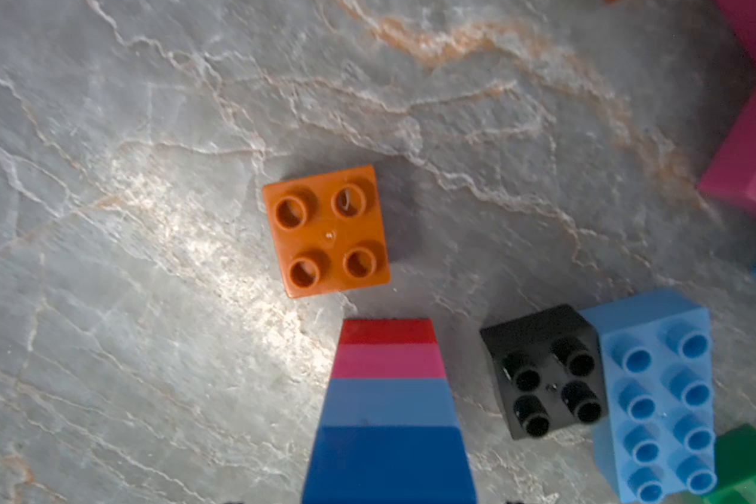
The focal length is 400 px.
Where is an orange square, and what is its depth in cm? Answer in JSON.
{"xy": [327, 230], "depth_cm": 11.3}
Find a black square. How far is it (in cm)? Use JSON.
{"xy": [543, 373], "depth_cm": 12.6}
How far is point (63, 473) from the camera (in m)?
0.168
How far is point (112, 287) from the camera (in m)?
0.141
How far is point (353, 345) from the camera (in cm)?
12.6
